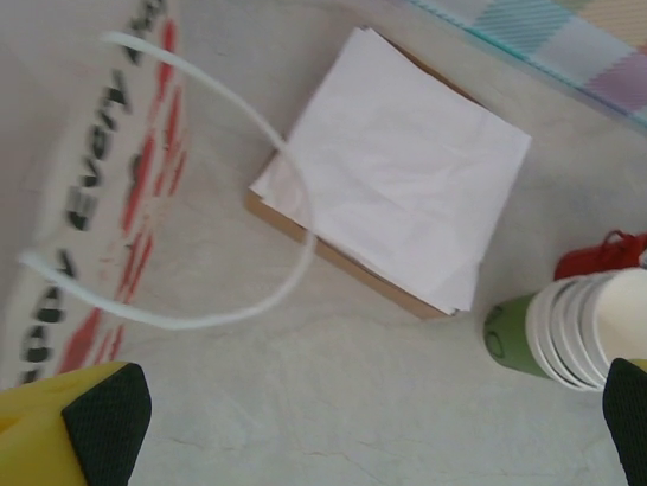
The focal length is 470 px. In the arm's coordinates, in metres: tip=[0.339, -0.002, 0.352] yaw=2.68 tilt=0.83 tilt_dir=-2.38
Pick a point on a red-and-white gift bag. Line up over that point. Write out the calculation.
Red-and-white gift bag: at (83, 160)
Where the gripper would land: (237, 365)
Offset right in the picture ≈ -0.078 m
Offset up in the picture ≈ 0.072 m
Picture right, in the arm's axes = (cos(yaw), sin(yaw)) = (cos(2.68), sin(2.68)) = (-0.895, 0.445)
Picture up, in the arm's axes = (-sin(yaw), cos(yaw)) = (-0.445, -0.895)
Move = offset right × picture right + offset up × picture up = -0.078 × (-0.895, 0.445) + 0.072 × (-0.445, -0.895) = (0.038, -0.099) m
Target = tip + move = (0.339, -0.002) + (0.038, -0.099) = (0.377, -0.101) m
Distance to move = √(0.038² + (-0.099)²) = 0.106 m
Lined up already (within 0.02 m)? 0.106 ≥ 0.02, so no
